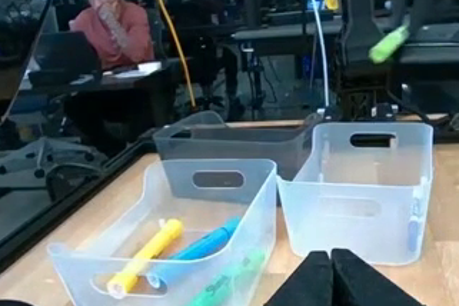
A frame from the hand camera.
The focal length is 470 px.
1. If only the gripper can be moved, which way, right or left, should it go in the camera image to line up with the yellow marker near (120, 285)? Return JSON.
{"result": "left"}
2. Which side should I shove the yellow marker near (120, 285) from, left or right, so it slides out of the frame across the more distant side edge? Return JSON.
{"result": "left"}
